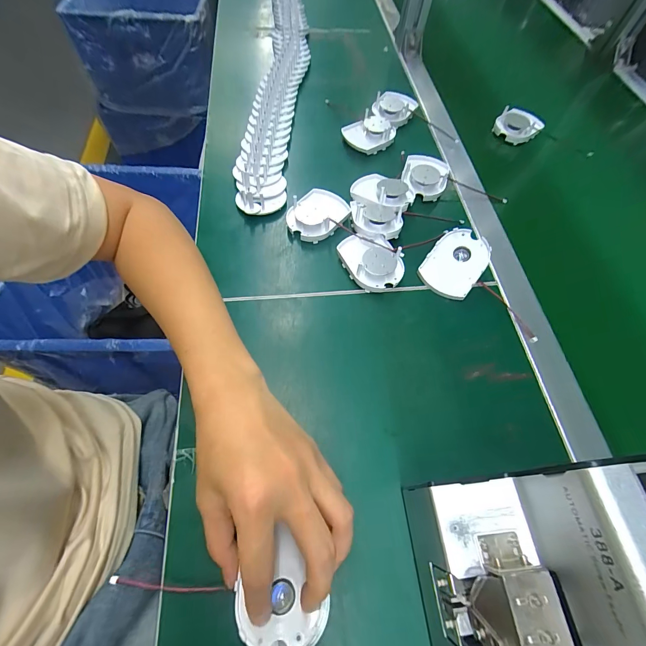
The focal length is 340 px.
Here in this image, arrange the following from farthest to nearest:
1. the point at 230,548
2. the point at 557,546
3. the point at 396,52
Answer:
1. the point at 396,52
2. the point at 230,548
3. the point at 557,546

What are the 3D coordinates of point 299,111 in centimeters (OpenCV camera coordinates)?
(-3.8, -33.5, 53.0)

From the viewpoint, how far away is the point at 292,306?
0.36 m

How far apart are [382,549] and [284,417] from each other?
0.13 m

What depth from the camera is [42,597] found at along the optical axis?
0.28 m

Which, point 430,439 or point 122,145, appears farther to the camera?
point 122,145

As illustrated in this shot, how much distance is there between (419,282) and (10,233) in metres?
0.36

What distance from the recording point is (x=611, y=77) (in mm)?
669

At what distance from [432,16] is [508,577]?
1.21m

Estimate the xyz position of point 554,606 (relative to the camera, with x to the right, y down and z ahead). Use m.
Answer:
(0.115, 0.141, 0.166)

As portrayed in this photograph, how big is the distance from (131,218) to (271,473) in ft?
0.82

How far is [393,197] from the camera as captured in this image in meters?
0.42

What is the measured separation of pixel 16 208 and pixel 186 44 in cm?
112.6

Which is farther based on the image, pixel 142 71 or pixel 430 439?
pixel 142 71

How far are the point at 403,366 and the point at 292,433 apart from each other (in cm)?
14.4

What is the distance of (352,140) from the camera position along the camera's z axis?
1.619 ft

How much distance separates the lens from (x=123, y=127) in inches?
49.77

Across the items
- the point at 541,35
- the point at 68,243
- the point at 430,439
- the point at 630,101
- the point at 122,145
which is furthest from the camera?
the point at 122,145

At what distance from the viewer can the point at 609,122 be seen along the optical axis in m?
0.76

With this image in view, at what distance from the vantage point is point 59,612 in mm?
289

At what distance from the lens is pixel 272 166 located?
460 mm

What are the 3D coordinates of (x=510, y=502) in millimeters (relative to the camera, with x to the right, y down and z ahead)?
(117, 112, 209)
